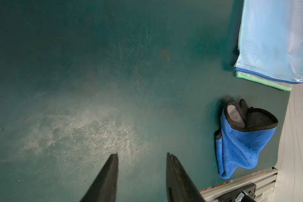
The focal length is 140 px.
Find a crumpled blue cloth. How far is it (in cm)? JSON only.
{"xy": [242, 143], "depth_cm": 28.7}
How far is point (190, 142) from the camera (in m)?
0.28
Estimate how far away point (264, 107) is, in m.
0.42
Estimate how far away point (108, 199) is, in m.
0.07
